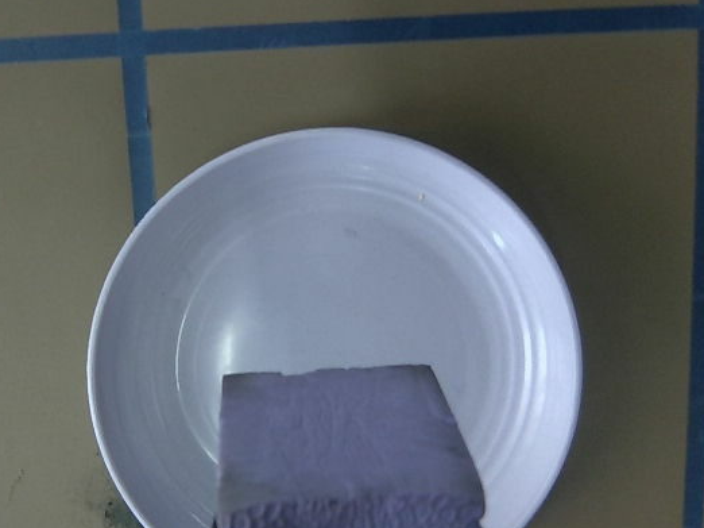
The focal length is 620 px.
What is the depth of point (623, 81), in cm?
26.0
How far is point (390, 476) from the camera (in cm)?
12.6
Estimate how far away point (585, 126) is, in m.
0.26
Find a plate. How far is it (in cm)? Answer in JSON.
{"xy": [316, 249], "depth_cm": 26.6}
